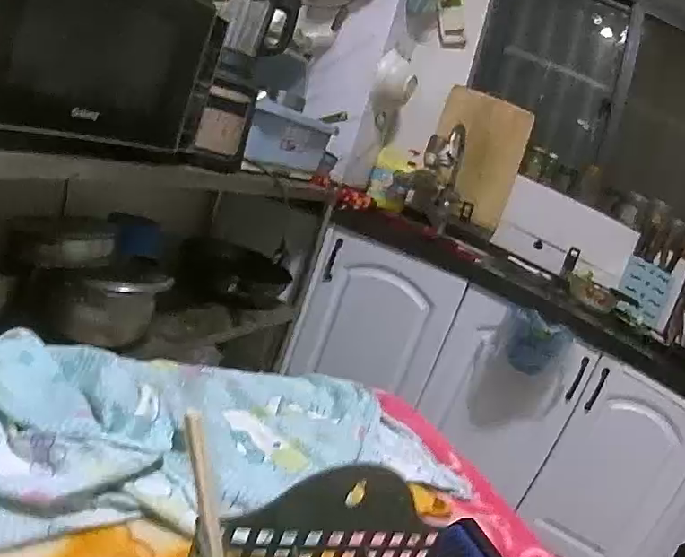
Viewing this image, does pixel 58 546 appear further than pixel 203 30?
No

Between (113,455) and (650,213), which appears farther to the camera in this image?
(650,213)

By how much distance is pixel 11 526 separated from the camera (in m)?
0.31

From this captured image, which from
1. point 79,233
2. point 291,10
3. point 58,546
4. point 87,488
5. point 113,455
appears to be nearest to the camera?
point 58,546

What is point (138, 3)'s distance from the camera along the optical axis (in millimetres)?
670

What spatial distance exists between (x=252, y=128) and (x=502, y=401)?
947 mm

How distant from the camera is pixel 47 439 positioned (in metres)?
0.37

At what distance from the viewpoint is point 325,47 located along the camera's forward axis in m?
1.53

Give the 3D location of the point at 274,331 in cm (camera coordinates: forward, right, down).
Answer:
(162.7, -20.0, 15.6)

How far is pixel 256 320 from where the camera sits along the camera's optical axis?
4.570ft

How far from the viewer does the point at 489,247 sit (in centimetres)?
192.6

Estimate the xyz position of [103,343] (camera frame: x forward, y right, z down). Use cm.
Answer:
(90.4, -41.7, 10.9)

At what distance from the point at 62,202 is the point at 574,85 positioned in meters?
1.91

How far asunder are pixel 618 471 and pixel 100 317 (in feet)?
4.47

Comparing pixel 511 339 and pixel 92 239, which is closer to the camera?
pixel 92 239

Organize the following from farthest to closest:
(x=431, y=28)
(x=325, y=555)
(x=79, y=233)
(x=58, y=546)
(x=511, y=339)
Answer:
(x=431, y=28)
(x=511, y=339)
(x=79, y=233)
(x=58, y=546)
(x=325, y=555)

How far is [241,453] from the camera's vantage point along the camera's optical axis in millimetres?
489

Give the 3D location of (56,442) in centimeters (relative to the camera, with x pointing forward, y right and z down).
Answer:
(37.1, -21.8, 12.3)

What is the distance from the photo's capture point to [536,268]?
1.92 meters

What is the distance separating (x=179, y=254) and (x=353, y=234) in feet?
1.60

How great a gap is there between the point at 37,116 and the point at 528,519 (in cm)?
154.7

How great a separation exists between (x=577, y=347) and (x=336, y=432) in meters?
1.01

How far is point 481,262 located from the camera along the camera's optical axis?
4.928 ft
